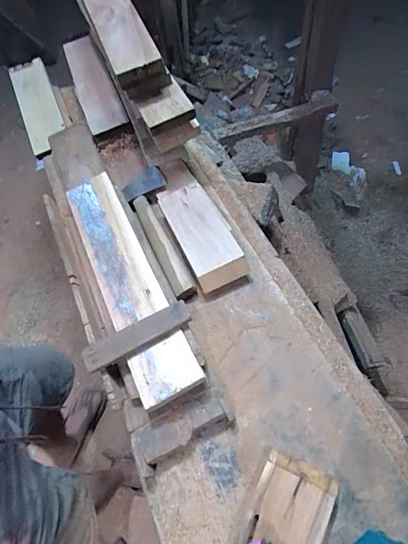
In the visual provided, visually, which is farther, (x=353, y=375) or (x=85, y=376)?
(x=85, y=376)

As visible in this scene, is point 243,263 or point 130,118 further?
point 130,118

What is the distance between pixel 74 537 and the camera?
64.0 cm

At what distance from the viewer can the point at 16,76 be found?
1.165 meters

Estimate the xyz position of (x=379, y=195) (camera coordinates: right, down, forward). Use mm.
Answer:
(889, -389, 1841)

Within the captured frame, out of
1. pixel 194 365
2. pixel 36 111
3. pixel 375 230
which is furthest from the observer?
pixel 375 230

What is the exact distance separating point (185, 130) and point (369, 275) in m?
1.230

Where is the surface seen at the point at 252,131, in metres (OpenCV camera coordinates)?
(0.171, -0.492, 1.278)

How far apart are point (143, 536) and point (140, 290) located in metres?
0.868

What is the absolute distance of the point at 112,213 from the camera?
0.795m

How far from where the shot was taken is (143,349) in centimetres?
61.7

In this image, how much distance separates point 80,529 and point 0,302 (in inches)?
48.31

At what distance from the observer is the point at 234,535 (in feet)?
1.769

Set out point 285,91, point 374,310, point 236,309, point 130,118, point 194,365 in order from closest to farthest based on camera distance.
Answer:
point 194,365 → point 236,309 → point 130,118 → point 374,310 → point 285,91

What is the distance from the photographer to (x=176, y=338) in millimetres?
620

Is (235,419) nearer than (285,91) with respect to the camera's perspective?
Yes

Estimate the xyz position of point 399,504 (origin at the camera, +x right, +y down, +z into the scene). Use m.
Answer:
(0.286, 0.341, 0.533)

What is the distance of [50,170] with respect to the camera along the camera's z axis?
99.3 cm

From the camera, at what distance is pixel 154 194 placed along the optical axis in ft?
2.948

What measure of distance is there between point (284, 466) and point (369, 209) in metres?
1.577

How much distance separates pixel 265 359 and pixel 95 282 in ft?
1.177

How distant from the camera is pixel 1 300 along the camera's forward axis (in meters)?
1.622

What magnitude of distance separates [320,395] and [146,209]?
55.8 cm
